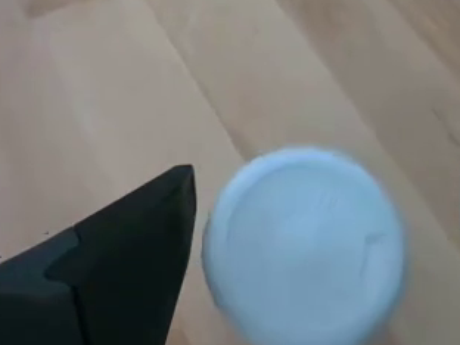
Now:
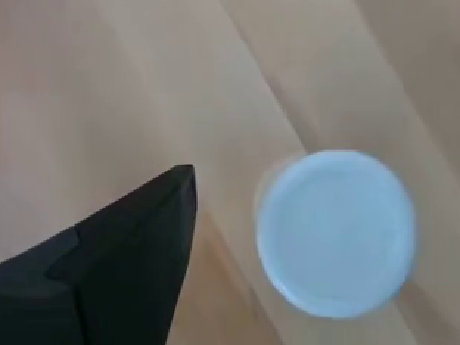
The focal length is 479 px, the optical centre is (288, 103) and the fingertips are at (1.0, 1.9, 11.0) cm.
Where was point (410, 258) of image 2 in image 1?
[397, 275]
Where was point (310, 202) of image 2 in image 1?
[276, 206]
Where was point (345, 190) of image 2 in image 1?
[318, 192]
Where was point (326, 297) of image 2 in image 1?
[298, 324]
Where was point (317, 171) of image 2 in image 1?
[285, 170]
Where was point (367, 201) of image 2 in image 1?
[345, 203]
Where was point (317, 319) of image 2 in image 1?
out of view
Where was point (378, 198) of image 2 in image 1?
[357, 199]
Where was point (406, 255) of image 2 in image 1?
[392, 268]
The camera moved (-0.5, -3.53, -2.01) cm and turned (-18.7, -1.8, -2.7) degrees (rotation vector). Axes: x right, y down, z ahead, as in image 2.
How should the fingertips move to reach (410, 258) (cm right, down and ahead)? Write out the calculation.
Same point in image 1: (397, 275)
Lens distortion: small
Corrected for the turn = (397, 275) rotated by (18.7, 1.8, 2.7) degrees = (402, 117)
Disparity in y = 117 − 258 = -141 px
Pixels from centre = 117 − 103 = 14 px
Depth = (focal length × move down − pixels from centre × move ahead) ÷ disparity = (479 × (-3.53) − 14 × (-2.01)) ÷ (-141) = (-1690.87 − (-28.14)) ÷ (-141) = -1662.73 ÷ (-141) = 11.8 cm
Right of the camera = (x − centre x) × depth ÷ focal length = (410 − 288) × 11.8 ÷ 479 = 3.0 cm
Down from the camera = (y − centre y) × depth ÷ focal length = (258 − 103) × 11.8 ÷ 479 = 3.8 cm
Offset = (right, down, depth) − fingertips = (3.0, 3.8, 11.8) − (1.0, 1.9, 11.0) = (2.0, 1.9, 0.8) cm
Between the fingers? no
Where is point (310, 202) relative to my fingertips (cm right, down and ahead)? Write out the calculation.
Same point in image 1: (276, 206)
Lens distortion: small
Corrected for the turn = (276, 206) rotated by (18.7, 1.8, 2.7) degrees = (290, 48)
Disparity in y = 48 − 202 = -154 px
Pixels from centre = 48 − 103 = -55 px
Depth = (focal length × move down − pixels from centre × move ahead) ÷ disparity = (479 × (-3.53) − (-55) × (-2.01)) ÷ (-154) = (-1690.87 − 110.55) ÷ (-154) = -1801.42 ÷ (-154) = 11.7 cm
Right of the camera = (x − centre x) × depth ÷ focal length = (310 − 288) × 11.7 ÷ 479 = 0.5 cm
Down from the camera = (y − centre y) × depth ÷ focal length = (202 − 103) × 11.7 ÷ 479 = 2.4 cm
Offset = (right, down, depth) − fingertips = (0.5, 2.4, 11.7) − (1.0, 1.9, 11.0) = (-0.5, 0.5, 0.7) cm
Between the fingers? maybe
